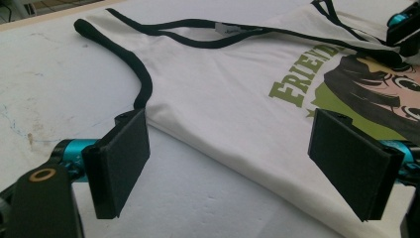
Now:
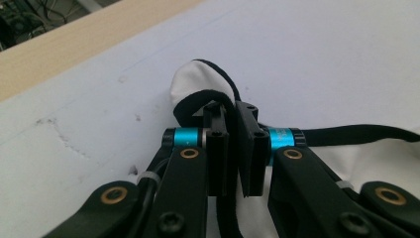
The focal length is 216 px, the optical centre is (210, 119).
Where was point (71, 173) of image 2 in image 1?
[51, 47]
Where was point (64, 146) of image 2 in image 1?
[48, 40]
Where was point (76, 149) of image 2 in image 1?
[54, 41]
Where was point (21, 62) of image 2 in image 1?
[18, 21]
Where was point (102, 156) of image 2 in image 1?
[68, 42]
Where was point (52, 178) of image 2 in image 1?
[41, 48]
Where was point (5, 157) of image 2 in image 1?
[13, 44]
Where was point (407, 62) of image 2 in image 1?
[230, 17]
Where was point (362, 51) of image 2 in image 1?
[210, 13]
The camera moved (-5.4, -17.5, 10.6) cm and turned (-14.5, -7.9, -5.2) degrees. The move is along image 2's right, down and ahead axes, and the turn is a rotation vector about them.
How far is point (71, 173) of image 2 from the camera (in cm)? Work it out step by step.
Same point in image 1: (51, 47)
Lens distortion: small
Without the rotation = (51, 47) rotated by (14.5, 7.9, 5.2) degrees = (86, -25)
Disparity in y = -25 - 173 = -198 px
Pixels from centre = -25 - 119 = -144 px
Depth = (focal length · move down - pixels from centre · move ahead) / disparity = (216 · (-17.5) - (-144) · 10.6) / (-198) = (-3780 - (-1526.4)) / (-198) = -2253.6 / (-198) = 11.4 cm
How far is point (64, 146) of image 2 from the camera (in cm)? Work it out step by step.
Same point in image 1: (48, 40)
Lens distortion: small
Without the rotation = (48, 40) rotated by (14.5, 7.9, 5.2) degrees = (82, -33)
Disparity in y = -33 - 146 = -179 px
Pixels from centre = -33 - 119 = -152 px
Depth = (focal length · move down - pixels from centre · move ahead) / disparity = (216 · (-17.5) - (-152) · 10.6) / (-179) = (-3780 - (-1611.2)) / (-179) = -2168.8 / (-179) = 12.1 cm
